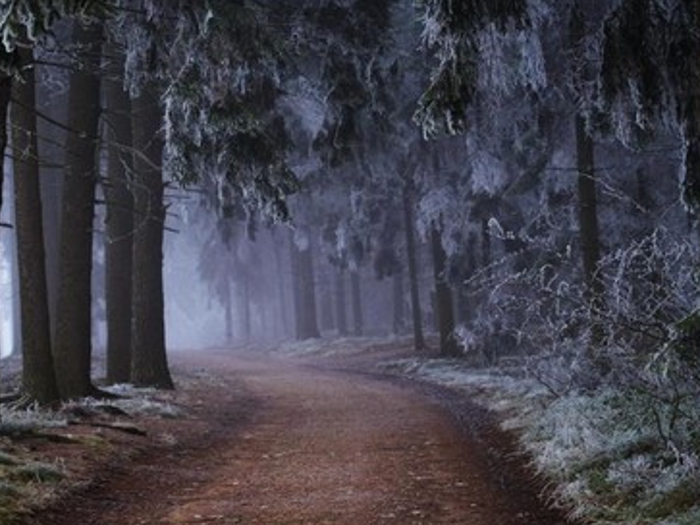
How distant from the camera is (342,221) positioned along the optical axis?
27.4 m

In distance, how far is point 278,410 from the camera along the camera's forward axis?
48.6ft

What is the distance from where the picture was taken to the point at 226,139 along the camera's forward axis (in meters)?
12.3

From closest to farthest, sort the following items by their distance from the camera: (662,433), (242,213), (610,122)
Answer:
(662,433) < (610,122) < (242,213)

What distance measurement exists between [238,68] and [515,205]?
10779 mm

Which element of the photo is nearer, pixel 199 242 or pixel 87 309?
pixel 87 309

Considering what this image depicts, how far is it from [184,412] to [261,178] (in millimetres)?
3719

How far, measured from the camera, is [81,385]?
43.3 ft

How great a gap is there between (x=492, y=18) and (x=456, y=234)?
14134mm

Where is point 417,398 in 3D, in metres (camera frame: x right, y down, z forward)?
(1.15, 2.33, 15.55)

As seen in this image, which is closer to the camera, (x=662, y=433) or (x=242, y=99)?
(x=662, y=433)

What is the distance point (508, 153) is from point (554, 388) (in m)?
8.73

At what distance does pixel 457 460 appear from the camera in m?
9.38

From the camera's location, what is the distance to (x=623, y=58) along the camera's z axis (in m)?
7.67

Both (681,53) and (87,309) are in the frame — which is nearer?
(681,53)

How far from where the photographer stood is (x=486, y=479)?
27.4 feet

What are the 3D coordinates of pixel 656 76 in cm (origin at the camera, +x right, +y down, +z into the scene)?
(257, -156, 769)

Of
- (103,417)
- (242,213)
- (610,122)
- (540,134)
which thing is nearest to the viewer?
(610,122)

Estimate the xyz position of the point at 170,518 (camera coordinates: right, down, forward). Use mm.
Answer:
(-1417, 2016, 7075)

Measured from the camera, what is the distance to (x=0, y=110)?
30.1ft

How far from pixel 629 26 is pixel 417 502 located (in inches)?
169

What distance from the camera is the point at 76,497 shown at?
7.57 meters

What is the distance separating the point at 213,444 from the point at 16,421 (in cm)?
252
